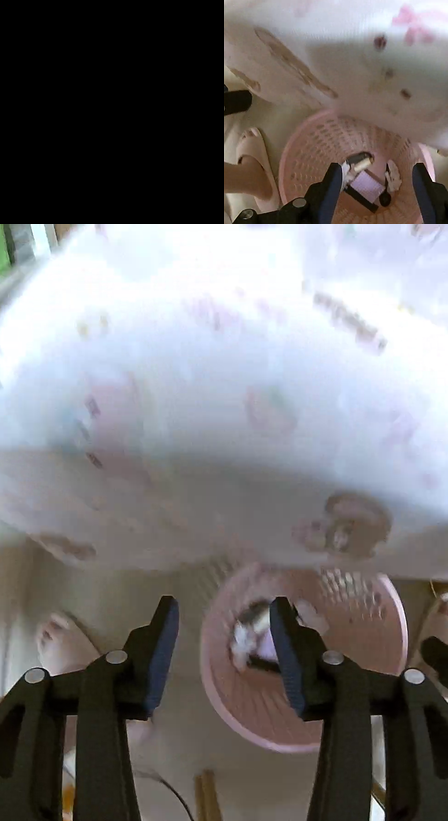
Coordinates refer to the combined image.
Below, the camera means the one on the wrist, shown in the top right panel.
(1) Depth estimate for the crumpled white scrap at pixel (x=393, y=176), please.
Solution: 42.3 cm from the camera.
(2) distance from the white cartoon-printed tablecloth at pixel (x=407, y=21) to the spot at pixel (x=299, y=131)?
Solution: They're about 26.3 cm apart.
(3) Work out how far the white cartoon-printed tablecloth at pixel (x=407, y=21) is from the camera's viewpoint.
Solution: Looks like 8.1 cm.
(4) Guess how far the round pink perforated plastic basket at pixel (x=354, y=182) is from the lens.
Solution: Depth: 45.3 cm.
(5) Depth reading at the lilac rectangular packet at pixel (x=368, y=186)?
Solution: Around 43.9 cm.
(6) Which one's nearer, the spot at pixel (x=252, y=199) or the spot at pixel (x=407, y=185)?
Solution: Looks like the spot at pixel (x=407, y=185).
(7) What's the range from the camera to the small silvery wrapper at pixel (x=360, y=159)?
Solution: Looks like 47.0 cm.
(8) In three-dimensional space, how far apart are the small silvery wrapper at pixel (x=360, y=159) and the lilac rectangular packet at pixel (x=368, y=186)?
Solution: Close to 7.5 cm.
